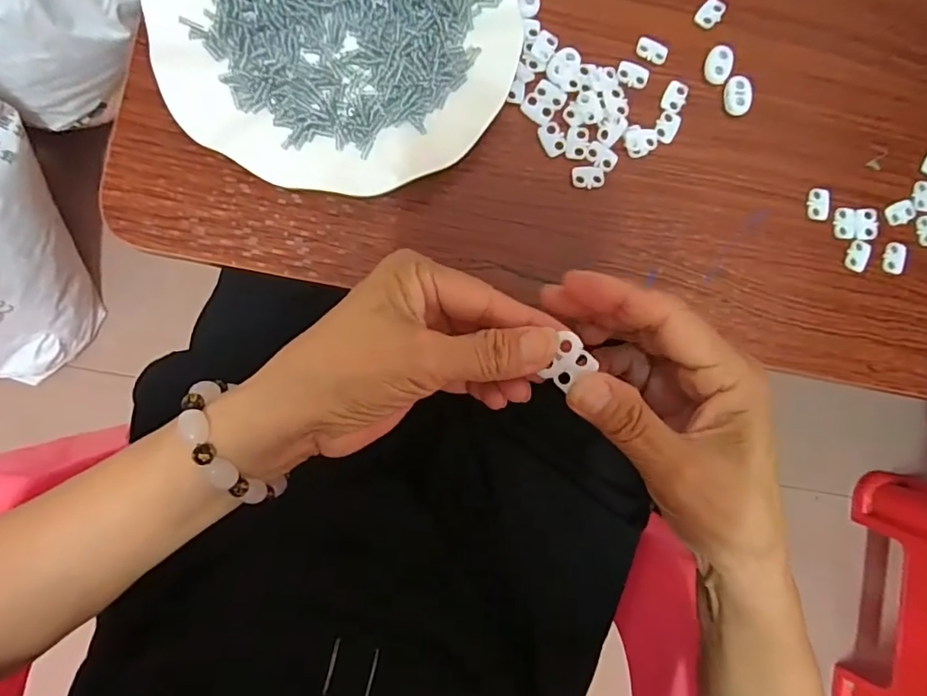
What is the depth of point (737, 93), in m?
0.316
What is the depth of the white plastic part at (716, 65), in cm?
31.7
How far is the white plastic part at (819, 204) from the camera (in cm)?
32.2
